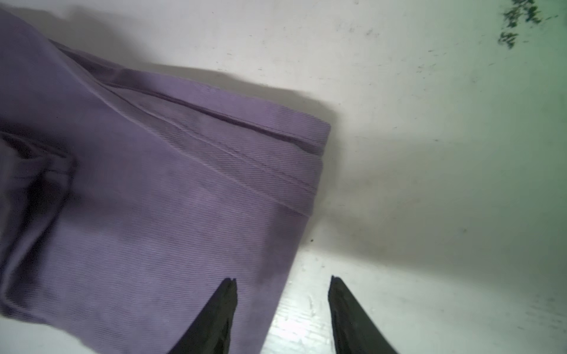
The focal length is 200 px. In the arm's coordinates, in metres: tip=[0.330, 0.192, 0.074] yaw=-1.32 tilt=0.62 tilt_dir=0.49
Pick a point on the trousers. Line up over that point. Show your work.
Trousers: pixel (184, 214)
Spot straight below the gripper: (296, 255)
Gap right in the image ≈ -0.074 m
Gap up in the image ≈ 0.030 m
Image right, in the arm's axes = (cos(yaw), sin(yaw)) = (cos(-1.32), sin(-1.32)) = (0.248, -0.969)
Image up, in the arm's axes = (-sin(yaw), cos(yaw)) = (0.969, 0.248)
Move = gap right · image right + gap up · image up = -0.074 · (0.248, -0.969) + 0.030 · (0.969, 0.248) = (0.011, 0.079) m
New position = tip + move = (0.330, 0.192) + (0.011, 0.079) = (0.341, 0.271) m
Distance to move = √(0.011² + 0.079²) = 0.080 m
Lined up to begin with (within 0.02 m)? 0.080 ≥ 0.02, so no
